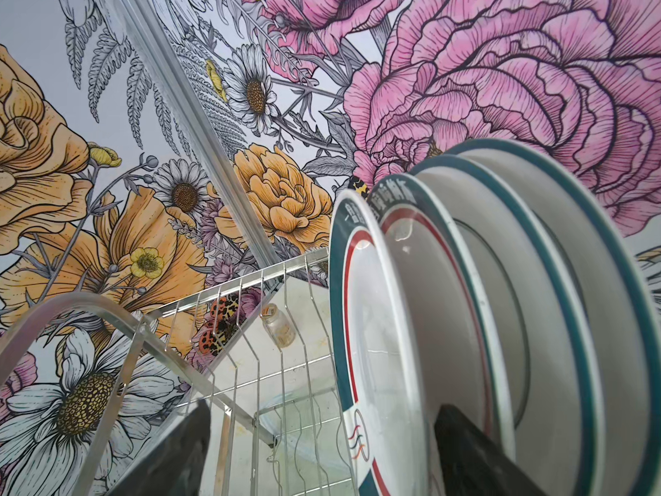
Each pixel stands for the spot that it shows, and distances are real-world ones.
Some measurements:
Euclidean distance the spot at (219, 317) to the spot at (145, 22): 527 mm
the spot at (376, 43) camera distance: 314 mm
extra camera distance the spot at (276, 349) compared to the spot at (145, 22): 155 mm
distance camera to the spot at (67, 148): 401 mm
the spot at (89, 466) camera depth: 172 mm
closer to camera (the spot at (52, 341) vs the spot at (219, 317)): The spot at (52, 341)
